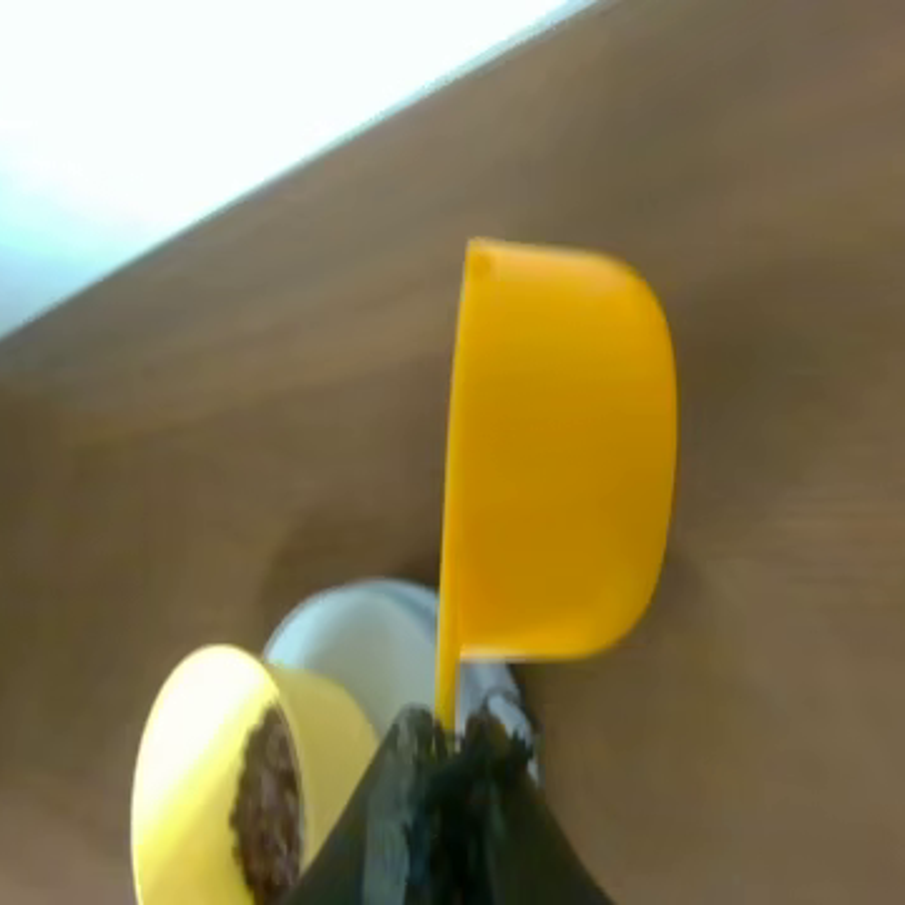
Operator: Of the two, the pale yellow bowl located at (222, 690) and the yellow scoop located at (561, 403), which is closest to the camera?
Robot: yellow scoop
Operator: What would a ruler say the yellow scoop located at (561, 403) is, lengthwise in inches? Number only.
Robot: 2.2
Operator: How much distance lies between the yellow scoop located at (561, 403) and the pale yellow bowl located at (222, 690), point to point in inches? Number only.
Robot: 10.5
